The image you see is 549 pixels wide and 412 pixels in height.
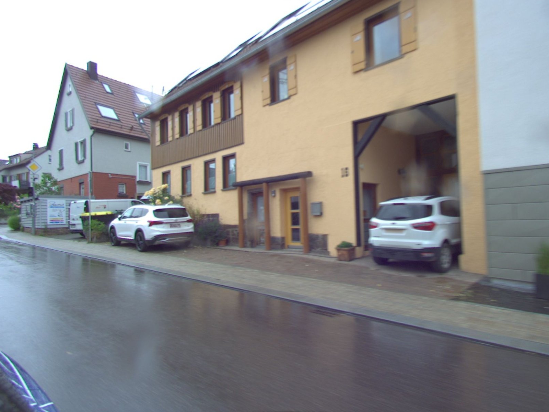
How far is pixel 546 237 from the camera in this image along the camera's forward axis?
226 inches

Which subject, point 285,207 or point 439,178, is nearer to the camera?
point 285,207

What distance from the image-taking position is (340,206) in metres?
9.77

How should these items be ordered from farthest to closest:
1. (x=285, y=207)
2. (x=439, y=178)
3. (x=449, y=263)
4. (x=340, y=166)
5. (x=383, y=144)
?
(x=439, y=178) → (x=285, y=207) → (x=383, y=144) → (x=340, y=166) → (x=449, y=263)

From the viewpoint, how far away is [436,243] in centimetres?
703

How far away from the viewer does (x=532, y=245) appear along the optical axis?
589cm

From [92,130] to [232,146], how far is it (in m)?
15.4

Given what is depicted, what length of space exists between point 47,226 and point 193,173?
1229 centimetres

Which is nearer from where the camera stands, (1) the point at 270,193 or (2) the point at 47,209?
(1) the point at 270,193

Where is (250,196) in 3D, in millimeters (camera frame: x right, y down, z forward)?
(-886, -329, 12826)

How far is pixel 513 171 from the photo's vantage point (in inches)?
241

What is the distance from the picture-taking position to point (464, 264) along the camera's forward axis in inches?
303

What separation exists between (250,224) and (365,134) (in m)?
5.49

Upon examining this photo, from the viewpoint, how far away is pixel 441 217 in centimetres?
736

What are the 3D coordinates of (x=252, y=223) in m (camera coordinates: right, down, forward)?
(-0.82, 0.63, 12.77)

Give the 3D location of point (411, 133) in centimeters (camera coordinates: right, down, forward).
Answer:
(484, -247, 1187)

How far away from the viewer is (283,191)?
38.4 ft

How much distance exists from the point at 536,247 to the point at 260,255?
7.12 m

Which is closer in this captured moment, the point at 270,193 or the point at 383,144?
the point at 383,144

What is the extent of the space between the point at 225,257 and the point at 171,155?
820cm

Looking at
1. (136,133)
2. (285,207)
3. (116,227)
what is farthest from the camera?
(136,133)

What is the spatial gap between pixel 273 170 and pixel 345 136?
3045mm

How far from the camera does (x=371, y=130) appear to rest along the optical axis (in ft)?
30.2
